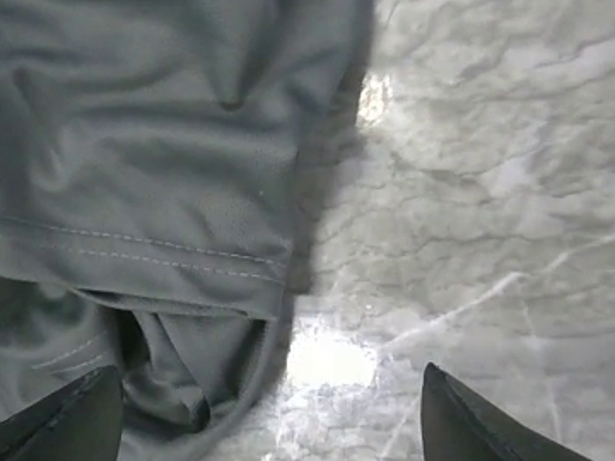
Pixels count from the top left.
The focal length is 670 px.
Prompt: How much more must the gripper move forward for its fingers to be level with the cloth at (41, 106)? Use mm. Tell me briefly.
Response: 84mm forward.

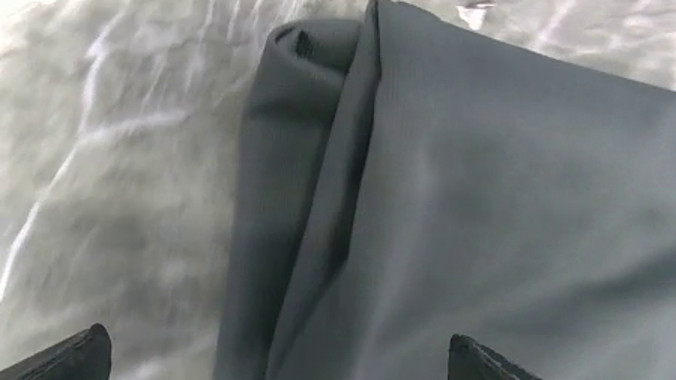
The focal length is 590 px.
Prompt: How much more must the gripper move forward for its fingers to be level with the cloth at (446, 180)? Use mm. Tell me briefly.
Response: 62mm forward.

